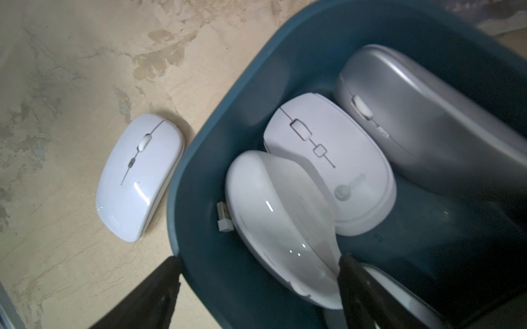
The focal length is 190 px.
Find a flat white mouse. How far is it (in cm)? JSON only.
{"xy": [330, 159], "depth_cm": 11.5}
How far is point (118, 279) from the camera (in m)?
0.185
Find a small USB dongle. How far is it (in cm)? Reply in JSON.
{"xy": [224, 217], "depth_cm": 12.5}
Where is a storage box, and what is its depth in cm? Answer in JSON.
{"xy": [205, 142], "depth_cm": 9.9}
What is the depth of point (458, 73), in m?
0.095
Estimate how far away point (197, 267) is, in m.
0.101
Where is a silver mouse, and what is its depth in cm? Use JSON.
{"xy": [422, 119], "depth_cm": 9.6}
